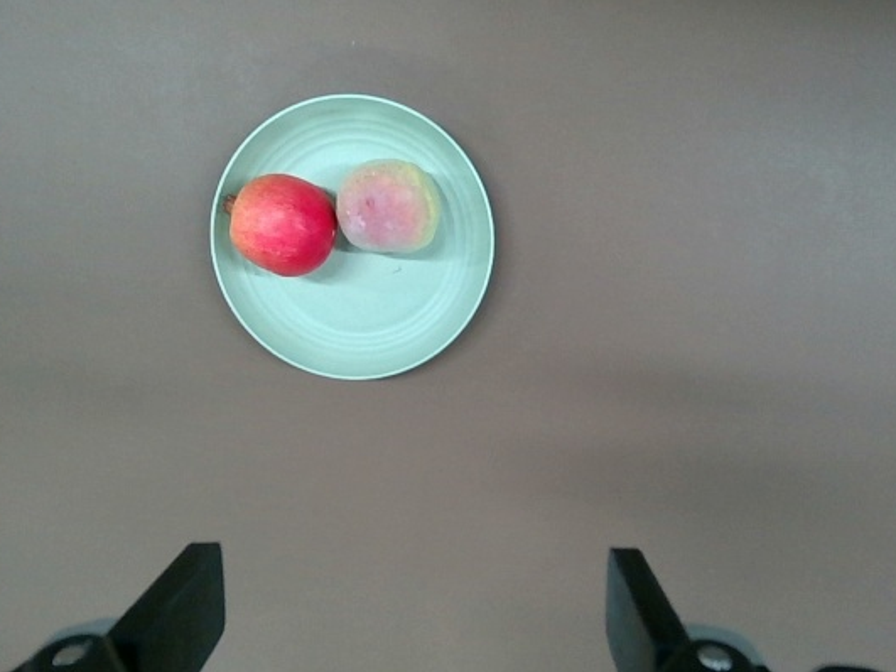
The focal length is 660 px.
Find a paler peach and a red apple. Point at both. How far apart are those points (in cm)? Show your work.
Paler peach: pixel (388, 208), depth ≈ 47.8 cm
Red apple: pixel (282, 223), depth ≈ 47.7 cm
Gap across the image ≈ 7.9 cm
Depth gap = 47.8 - 47.7 = 0.1 cm
Distance = sqrt(gap across the image^2 + depth gap^2) = sqrt(7.9^2 + 0.1^2) = 7.9 cm
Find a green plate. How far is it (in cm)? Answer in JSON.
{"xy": [360, 321], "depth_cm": 55.2}
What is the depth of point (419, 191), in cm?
48.2
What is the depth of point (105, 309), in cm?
55.8
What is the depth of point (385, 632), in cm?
60.9
